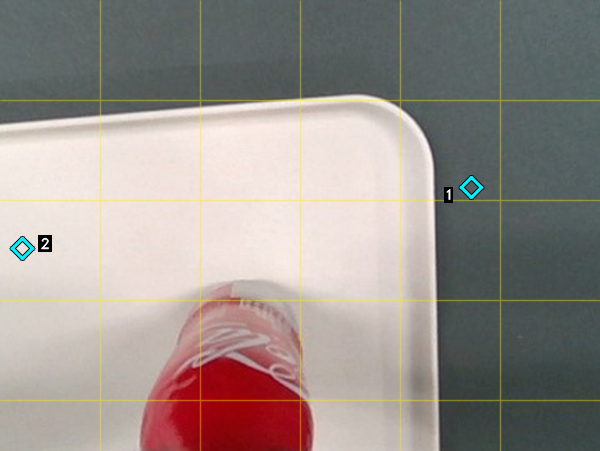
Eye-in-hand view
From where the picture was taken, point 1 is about 0.309 metres away.
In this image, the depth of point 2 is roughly 0.295 metres.
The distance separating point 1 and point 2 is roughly 0.212 metres.
